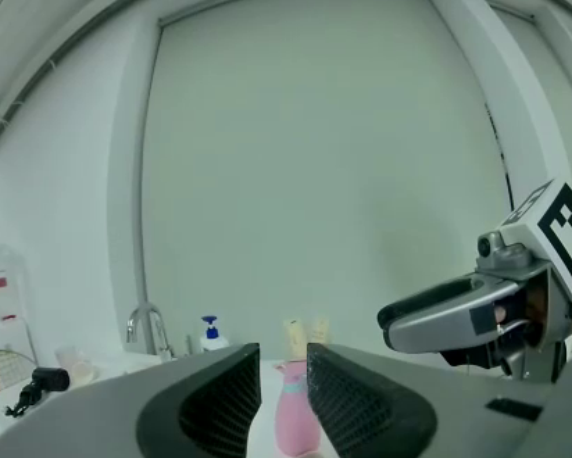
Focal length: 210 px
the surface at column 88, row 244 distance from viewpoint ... 651 mm
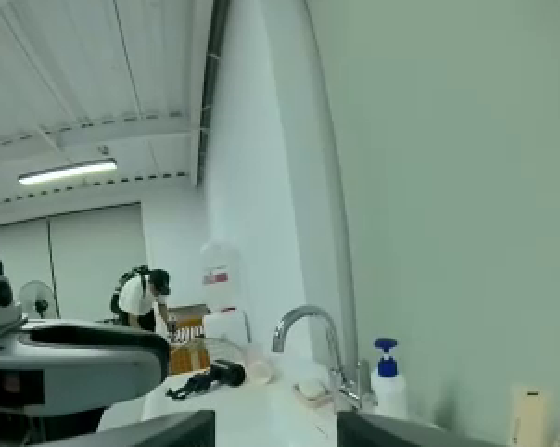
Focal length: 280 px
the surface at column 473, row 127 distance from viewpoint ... 462 mm
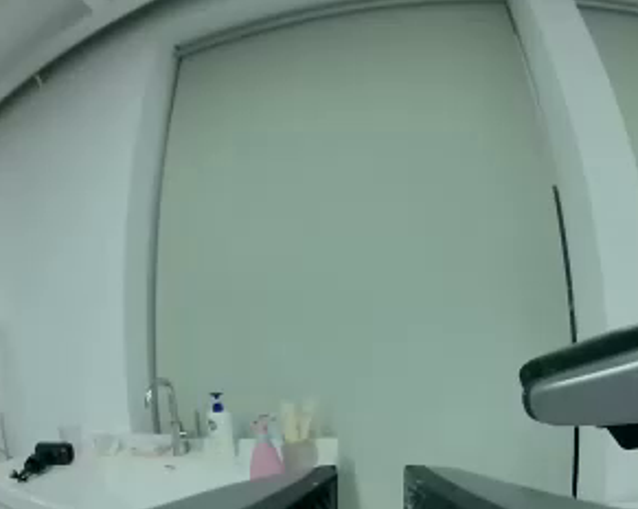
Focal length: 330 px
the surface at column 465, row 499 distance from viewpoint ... 70 mm
